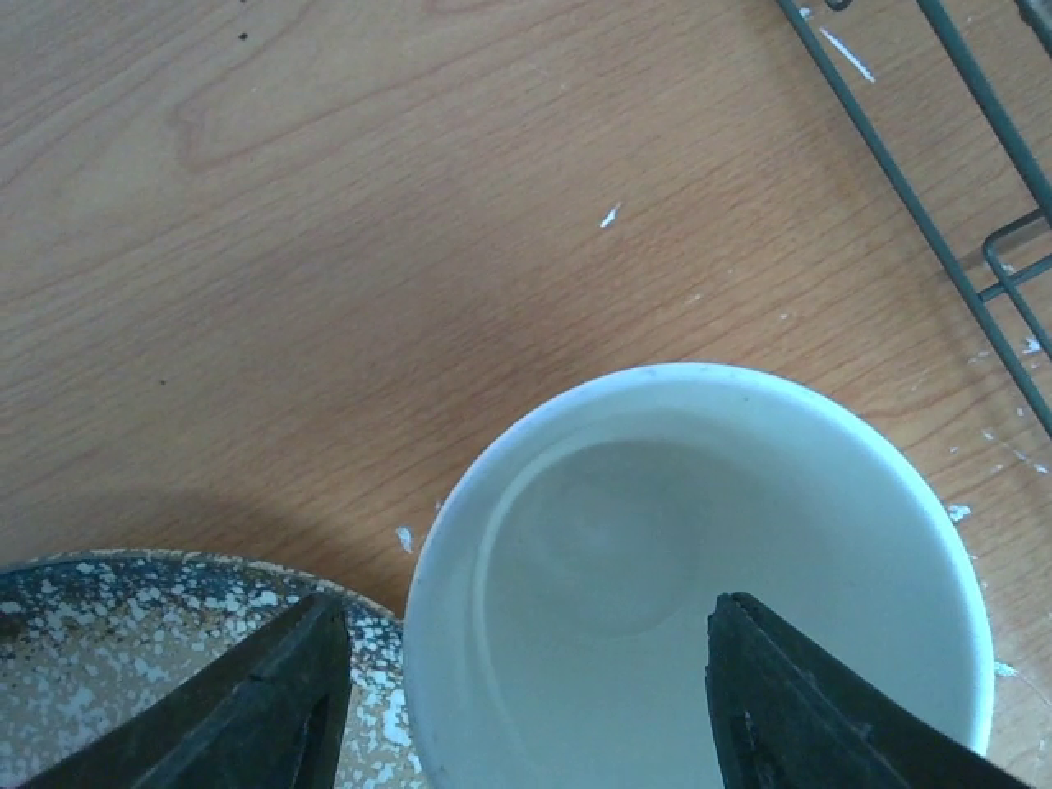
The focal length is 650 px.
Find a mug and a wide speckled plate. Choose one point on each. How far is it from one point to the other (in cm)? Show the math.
Mug: at (659, 489), depth ≈ 17.9 cm
Wide speckled plate: at (104, 628), depth ≈ 17.5 cm
Gap across the image ≈ 15.8 cm
Depth gap = 17.9 − 17.5 = 0.4 cm
Straight-line distance = √(gap across the image² + depth gap²) = √(15.8² + 0.4²) = 15.8 cm
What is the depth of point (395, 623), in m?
0.167
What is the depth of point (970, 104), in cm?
19.9
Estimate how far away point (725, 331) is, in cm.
19.4
